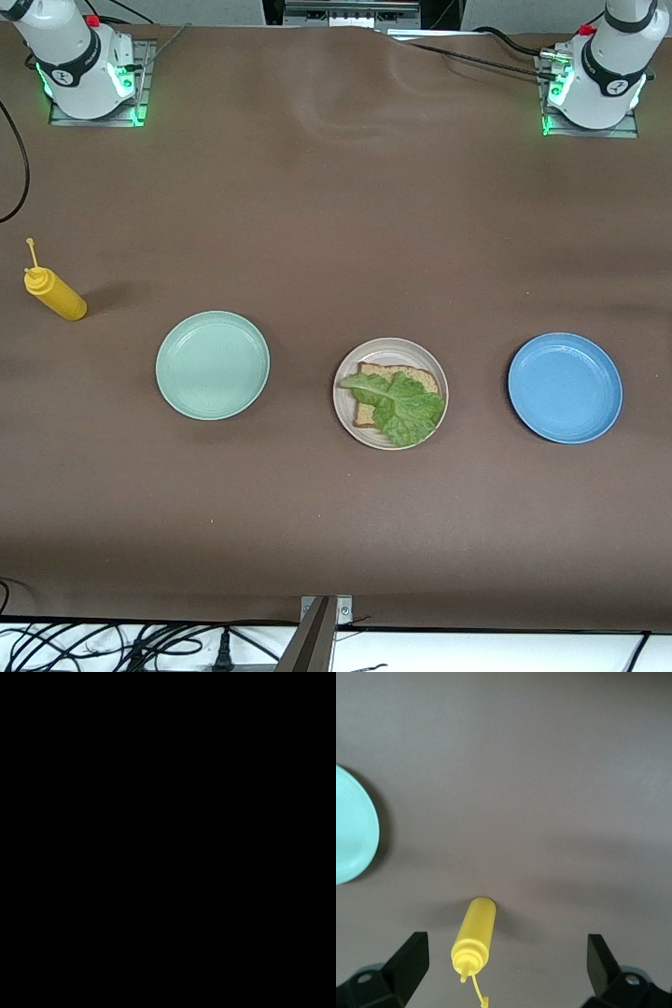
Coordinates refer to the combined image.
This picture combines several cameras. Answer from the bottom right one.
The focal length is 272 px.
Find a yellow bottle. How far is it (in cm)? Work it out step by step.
Pixel: (478, 932)
Edge pixels: (451, 949), (489, 952)
Apparent span = sqrt((489 - 451)**2 + (952 - 949)**2) = 38 px
Physical span ~ 4.8 cm
Distance = focal length * physical span / apparent span = 272 * 4.8 / 38 = 34.4 cm
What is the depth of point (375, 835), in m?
0.42
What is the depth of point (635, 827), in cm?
45.3
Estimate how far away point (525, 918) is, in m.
0.48
